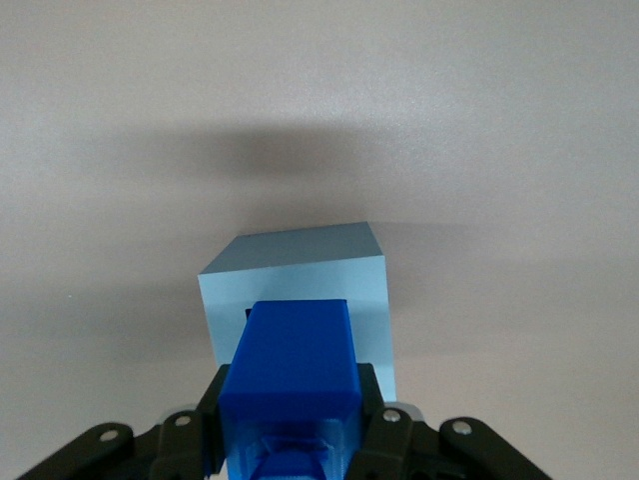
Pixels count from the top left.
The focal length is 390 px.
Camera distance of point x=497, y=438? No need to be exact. About 9 centimeters.
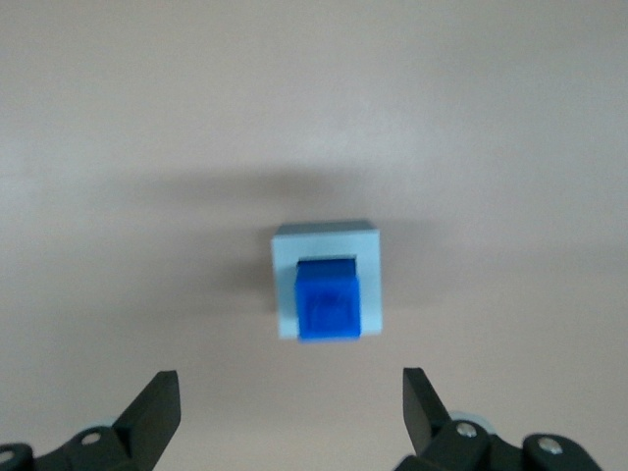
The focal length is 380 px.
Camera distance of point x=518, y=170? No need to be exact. About 40 centimeters.
